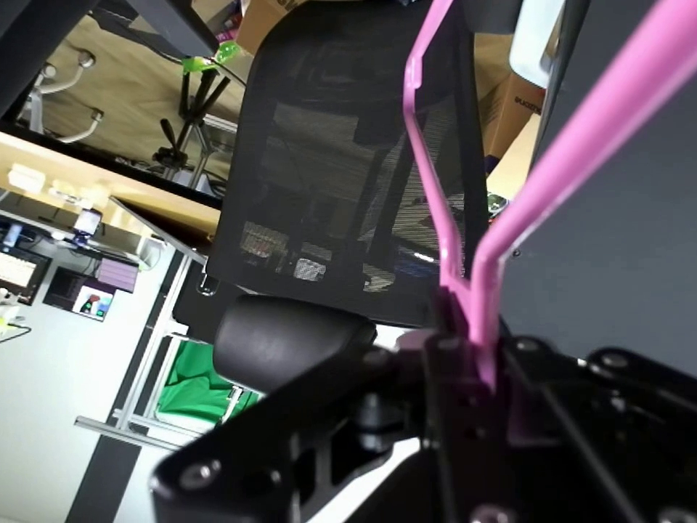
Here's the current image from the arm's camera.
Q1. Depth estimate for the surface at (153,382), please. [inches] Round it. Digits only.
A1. 121

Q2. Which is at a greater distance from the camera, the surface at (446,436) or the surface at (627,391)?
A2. surface at (627,391)

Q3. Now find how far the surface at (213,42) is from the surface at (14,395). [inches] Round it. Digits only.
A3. 155

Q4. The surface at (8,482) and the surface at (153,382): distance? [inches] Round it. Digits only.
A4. 67

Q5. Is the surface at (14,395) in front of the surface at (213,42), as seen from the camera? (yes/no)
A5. no

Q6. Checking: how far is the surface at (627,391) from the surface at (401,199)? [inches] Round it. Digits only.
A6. 27

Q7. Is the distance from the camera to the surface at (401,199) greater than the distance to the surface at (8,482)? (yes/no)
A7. no

